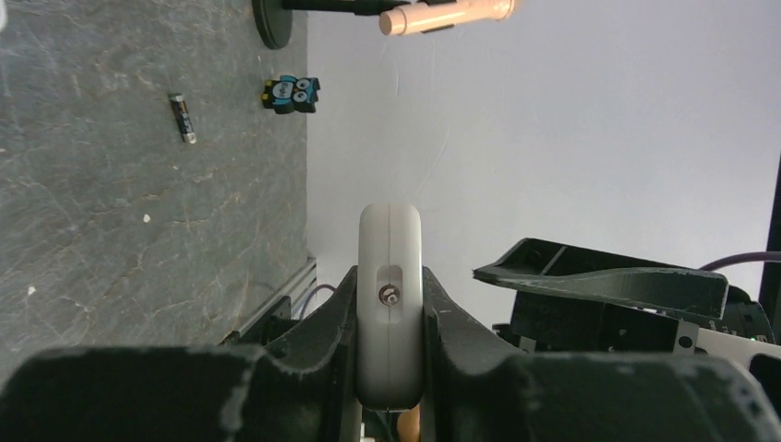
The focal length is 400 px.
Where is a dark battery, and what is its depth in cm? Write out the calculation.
Position in the image: (177, 98)
Endpoints: (175, 94), (191, 142)
Size in the image = √((191 − 175)² + (142 − 94)²) = 51 px
True size ≈ 4.1 cm
Distance from the camera = focal length × true size / size in the image = 400 × 4.1 / 51 = 32.2 cm
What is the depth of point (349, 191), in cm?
81.9
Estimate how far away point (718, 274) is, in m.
0.19
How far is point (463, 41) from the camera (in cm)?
76.9
